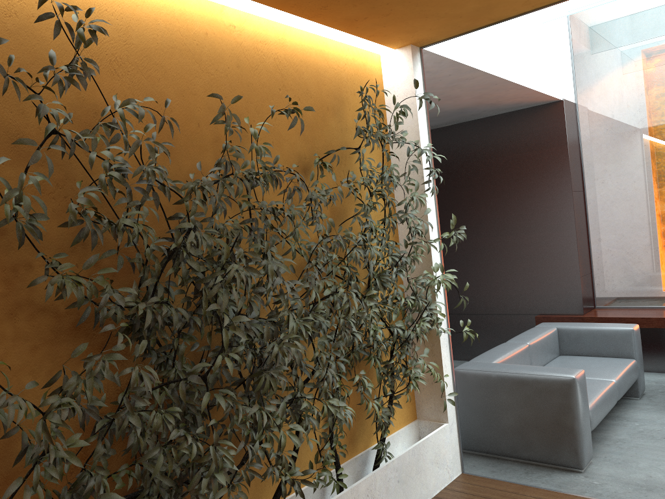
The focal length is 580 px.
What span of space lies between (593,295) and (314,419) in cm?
517

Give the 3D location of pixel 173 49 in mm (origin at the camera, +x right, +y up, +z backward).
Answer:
(-747, 939, -2698)

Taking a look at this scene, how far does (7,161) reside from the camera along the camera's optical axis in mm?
2103

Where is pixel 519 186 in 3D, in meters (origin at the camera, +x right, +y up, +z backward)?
(2.19, 0.74, -6.75)

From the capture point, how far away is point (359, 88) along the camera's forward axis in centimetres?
384

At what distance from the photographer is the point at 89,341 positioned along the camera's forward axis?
7.54ft

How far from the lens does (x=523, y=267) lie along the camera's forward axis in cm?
680

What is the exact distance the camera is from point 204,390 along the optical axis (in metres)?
2.48

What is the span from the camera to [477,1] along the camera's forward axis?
10.7ft

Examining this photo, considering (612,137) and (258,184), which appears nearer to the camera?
(258,184)

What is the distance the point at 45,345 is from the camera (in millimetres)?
2163

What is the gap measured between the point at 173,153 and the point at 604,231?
557 centimetres

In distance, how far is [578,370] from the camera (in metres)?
4.01

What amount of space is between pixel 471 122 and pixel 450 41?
2815 millimetres

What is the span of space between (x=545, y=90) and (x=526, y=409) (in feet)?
11.3

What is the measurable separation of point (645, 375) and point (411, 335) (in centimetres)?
384

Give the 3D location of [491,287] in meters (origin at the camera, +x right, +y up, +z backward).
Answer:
(1.96, -0.47, -7.07)

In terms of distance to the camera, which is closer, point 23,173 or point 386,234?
point 23,173

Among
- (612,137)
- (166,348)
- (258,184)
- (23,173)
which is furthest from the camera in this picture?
(612,137)

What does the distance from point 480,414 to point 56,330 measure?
10.3ft

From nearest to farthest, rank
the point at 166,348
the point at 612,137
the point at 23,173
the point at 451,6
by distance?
the point at 23,173 → the point at 166,348 → the point at 451,6 → the point at 612,137

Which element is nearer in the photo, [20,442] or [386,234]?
[20,442]

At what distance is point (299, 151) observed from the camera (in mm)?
3333
